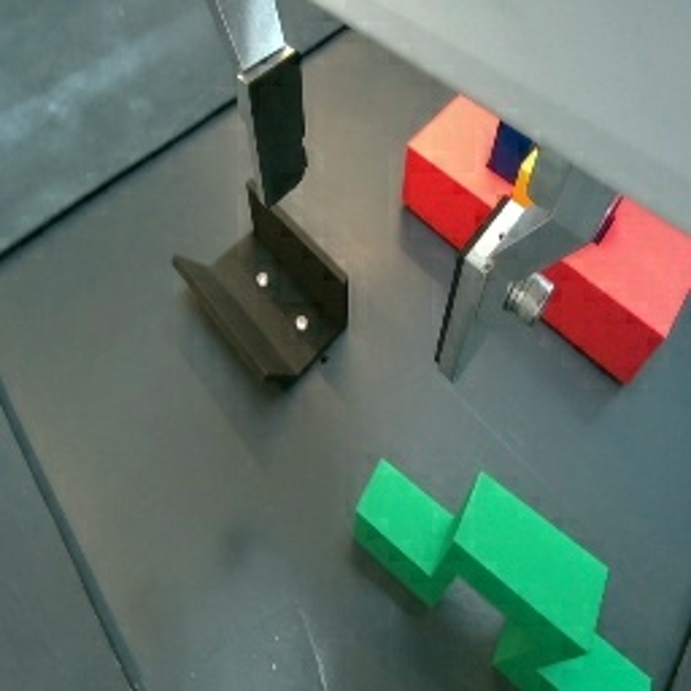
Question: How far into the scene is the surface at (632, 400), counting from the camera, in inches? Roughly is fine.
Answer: Its depth is about 13 in.

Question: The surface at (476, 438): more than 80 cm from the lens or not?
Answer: Nope

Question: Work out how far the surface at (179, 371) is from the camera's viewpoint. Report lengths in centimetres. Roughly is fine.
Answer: The surface at (179, 371) sits about 34 cm away.

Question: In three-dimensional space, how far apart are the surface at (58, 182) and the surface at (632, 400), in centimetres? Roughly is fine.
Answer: roughly 54 cm

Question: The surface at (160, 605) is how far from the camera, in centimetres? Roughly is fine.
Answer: I'd say 27 cm.

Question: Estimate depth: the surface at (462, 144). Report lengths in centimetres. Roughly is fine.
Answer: About 38 cm from the camera.

